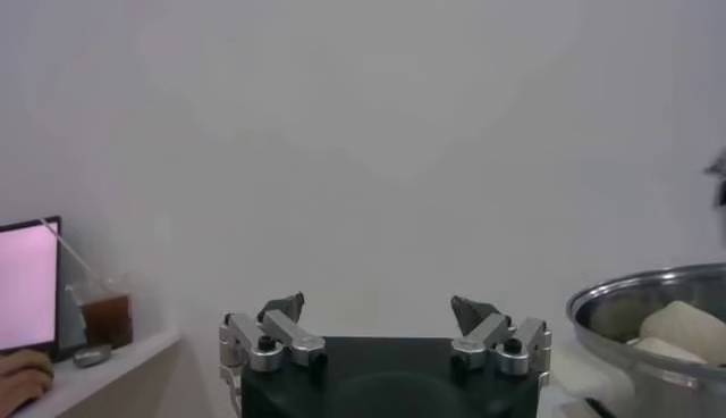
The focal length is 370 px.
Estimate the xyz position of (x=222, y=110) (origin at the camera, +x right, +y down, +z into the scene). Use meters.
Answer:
(-0.256, -0.179, 0.670)

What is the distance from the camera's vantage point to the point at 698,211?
61.3 centimetres

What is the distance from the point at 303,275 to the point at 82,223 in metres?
0.434

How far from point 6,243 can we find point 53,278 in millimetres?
113

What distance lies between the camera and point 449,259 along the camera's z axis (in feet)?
2.144

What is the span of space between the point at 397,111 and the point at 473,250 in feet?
0.900

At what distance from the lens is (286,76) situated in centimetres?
65.9

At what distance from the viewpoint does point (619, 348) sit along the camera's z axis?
27.8cm

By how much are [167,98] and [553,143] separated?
0.688 metres

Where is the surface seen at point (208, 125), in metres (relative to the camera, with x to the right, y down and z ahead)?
(-0.284, -0.153, 0.673)

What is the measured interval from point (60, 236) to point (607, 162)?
0.970 m

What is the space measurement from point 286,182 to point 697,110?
699 millimetres

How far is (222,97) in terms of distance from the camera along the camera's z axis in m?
0.669

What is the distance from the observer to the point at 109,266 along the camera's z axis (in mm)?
697

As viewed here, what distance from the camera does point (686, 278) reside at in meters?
0.418

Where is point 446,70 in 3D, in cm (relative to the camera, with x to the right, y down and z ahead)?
(14.0, -23.9, 64.0)

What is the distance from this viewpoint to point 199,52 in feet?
2.192

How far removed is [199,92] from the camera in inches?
26.42
